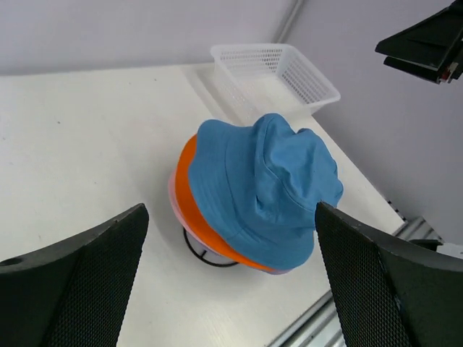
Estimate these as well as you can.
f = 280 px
(1) Left or right: which way must the jaws travel to line up with the orange hat at [185, 181]?
Solution: left
(2) Distance from the jaw tips to the stand at [197, 254] along the approach axis? I need it in cm. No need to be exact.
Solution: 13 centimeters
(3) Find the left/right offset of the blue hat at [263, 184] relative to the tips of the gripper. I need it in cm. No need to be exact.
Solution: 4 centimeters to the right
(4) Figure out whether the stand at [197, 254] lies left or right of the hand.
Solution: left
